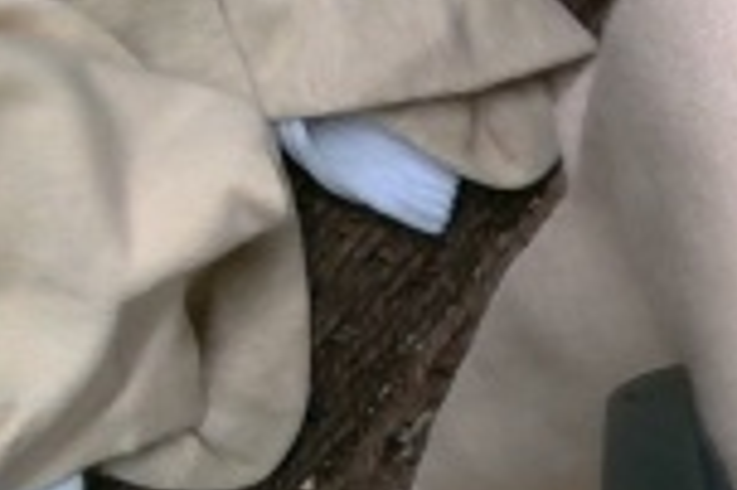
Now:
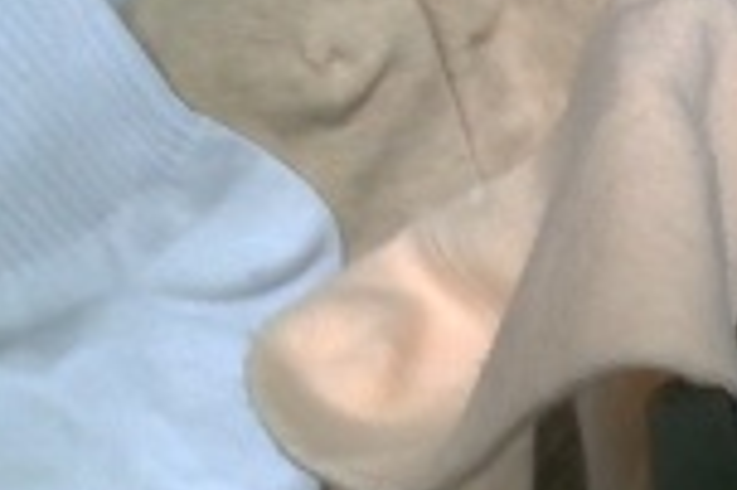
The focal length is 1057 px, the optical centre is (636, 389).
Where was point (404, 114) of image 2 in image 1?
out of view
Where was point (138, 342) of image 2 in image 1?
out of view
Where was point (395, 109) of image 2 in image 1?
out of view
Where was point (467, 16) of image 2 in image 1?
out of view
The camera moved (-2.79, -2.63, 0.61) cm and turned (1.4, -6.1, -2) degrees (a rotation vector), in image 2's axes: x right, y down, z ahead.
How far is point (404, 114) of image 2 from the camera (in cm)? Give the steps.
Same point in image 1: out of view, so can't triangulate
Depth by eye ~ 24.4 cm
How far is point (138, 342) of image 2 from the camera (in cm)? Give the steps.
Same point in image 1: out of view, so can't triangulate
Depth by eye ~ 23.4 cm
